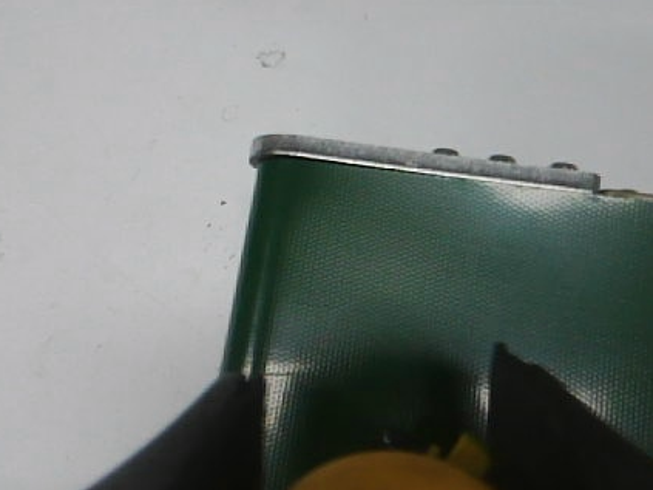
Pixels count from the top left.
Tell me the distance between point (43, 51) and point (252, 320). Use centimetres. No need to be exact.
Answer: 15
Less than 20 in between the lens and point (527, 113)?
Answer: Yep
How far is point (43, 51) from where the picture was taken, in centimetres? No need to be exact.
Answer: 26
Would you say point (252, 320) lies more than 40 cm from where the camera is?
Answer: Nope
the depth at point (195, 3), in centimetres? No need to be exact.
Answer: 26
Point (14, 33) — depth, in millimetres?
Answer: 266
